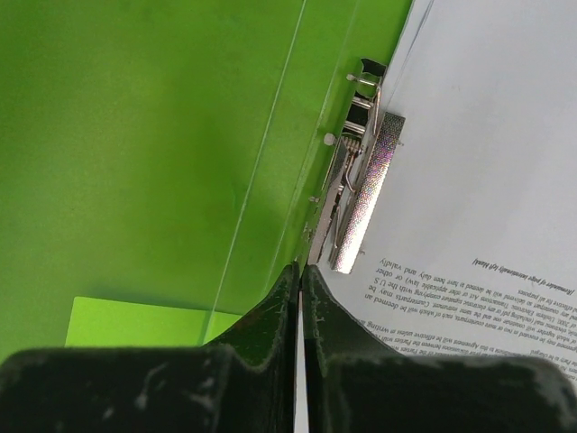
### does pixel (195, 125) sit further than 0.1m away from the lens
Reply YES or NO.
YES

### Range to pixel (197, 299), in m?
About 0.165m

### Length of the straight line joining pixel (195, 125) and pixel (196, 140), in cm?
About 0.5cm

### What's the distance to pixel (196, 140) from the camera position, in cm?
About 14.6cm

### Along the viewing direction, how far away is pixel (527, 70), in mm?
About 146mm

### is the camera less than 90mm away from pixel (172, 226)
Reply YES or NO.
NO

